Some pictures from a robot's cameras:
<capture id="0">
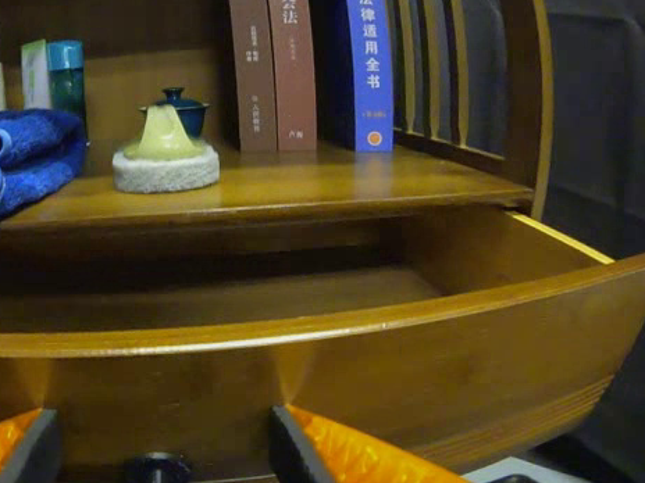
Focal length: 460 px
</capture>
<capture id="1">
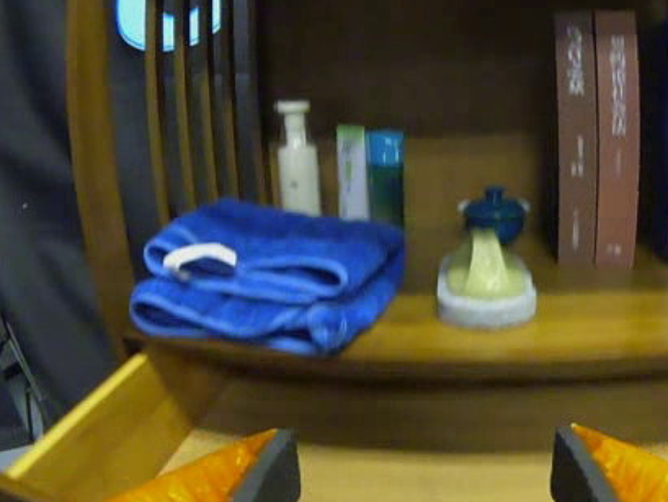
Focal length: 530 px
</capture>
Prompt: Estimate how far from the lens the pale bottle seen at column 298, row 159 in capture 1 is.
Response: 55.7 cm.

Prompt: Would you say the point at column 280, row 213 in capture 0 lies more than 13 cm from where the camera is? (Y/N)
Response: Y.

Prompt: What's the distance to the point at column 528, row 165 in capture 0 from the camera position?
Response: 31.2 cm.

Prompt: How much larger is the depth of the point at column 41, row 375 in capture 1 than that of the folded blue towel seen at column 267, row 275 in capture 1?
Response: 84.4 cm.

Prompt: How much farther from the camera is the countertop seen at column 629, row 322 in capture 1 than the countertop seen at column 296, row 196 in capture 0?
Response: 6.1 cm.

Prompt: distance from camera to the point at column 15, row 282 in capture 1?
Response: 115.8 cm.

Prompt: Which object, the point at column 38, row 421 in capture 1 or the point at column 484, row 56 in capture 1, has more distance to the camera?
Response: The point at column 38, row 421 in capture 1.

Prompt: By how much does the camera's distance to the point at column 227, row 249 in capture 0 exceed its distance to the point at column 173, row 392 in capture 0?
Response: 32.5 cm.

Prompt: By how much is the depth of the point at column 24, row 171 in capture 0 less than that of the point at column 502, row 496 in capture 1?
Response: 8.2 cm.

